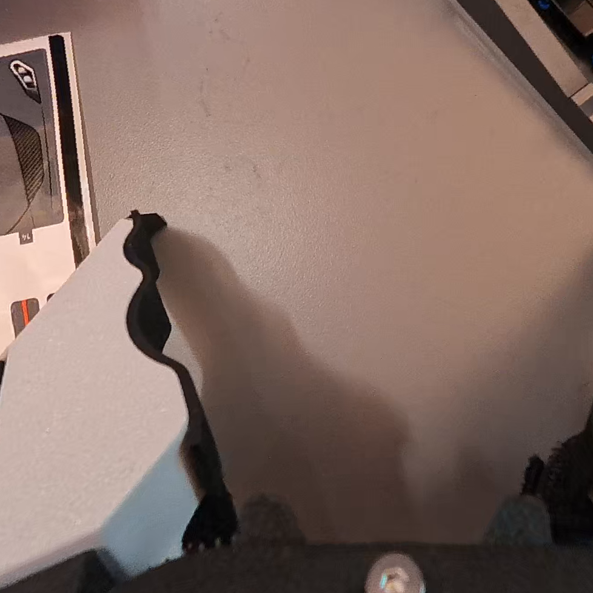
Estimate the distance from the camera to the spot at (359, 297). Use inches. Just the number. 5.4
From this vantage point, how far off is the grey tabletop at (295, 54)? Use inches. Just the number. 5.7
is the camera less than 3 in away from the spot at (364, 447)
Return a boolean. false
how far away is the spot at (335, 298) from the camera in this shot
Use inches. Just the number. 5.5
